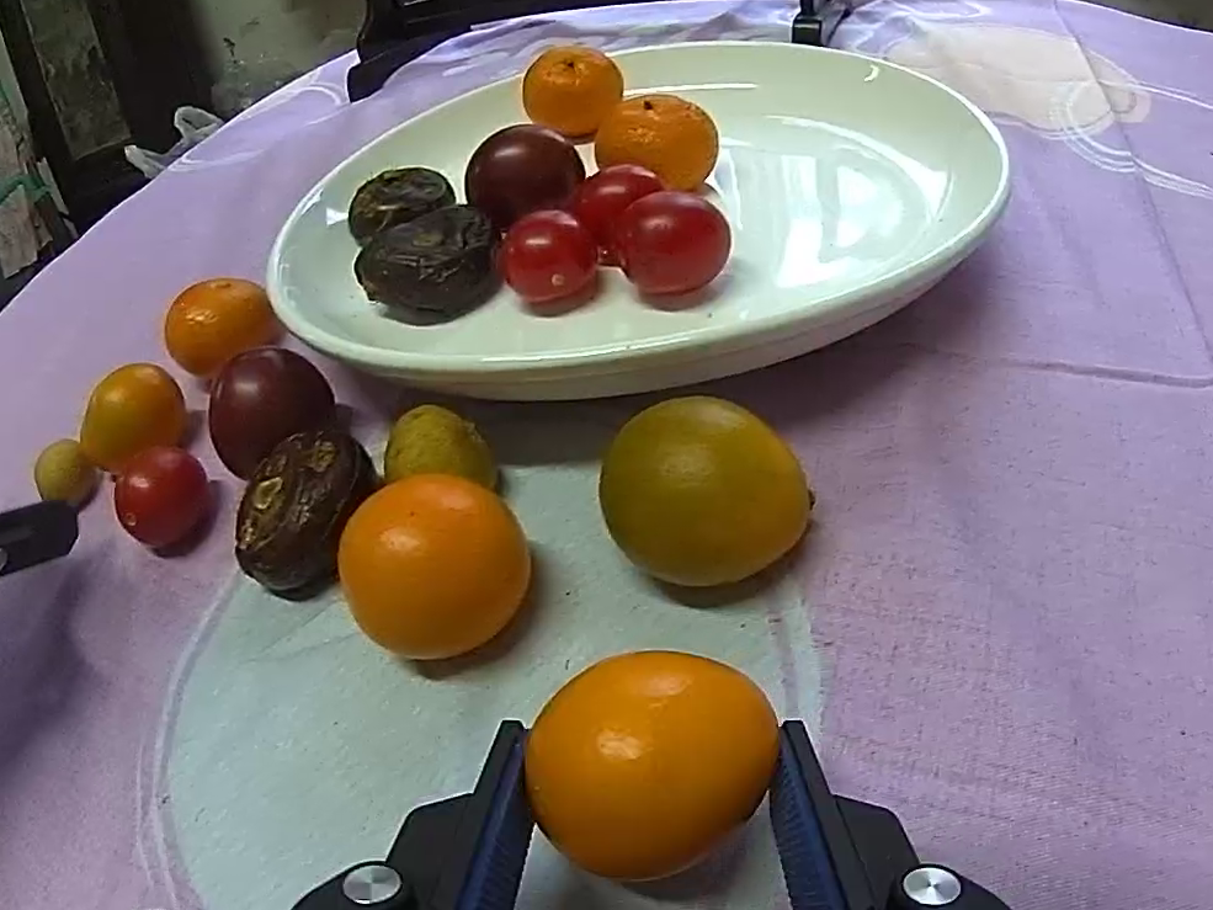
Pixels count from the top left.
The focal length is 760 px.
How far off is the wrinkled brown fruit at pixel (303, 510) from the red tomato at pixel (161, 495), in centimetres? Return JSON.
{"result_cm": 6.0}

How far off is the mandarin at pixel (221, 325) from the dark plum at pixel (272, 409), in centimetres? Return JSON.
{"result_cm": 7.8}

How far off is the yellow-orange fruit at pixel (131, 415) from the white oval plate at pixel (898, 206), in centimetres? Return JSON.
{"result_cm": 26.4}

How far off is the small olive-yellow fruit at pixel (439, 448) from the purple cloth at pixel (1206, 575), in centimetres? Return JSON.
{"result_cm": 17.9}

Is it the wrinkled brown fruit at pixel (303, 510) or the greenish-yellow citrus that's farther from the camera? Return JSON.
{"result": "wrinkled brown fruit"}

